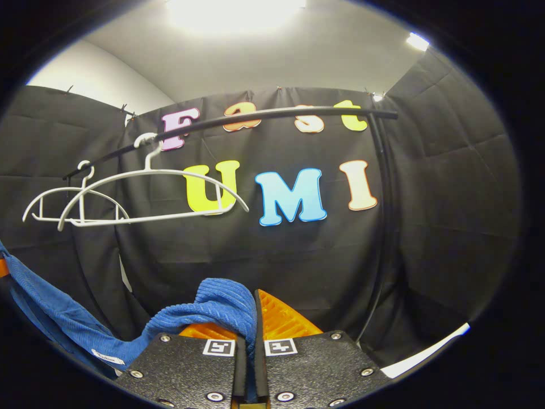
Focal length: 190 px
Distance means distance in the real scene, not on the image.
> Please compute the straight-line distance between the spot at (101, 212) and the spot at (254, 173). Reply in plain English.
Around 98.7 centimeters, point to point.
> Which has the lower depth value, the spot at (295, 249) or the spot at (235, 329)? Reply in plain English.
The spot at (235, 329) is closer.
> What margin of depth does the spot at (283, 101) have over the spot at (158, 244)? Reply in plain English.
17.5 centimeters behind.
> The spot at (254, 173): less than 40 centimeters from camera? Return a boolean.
false
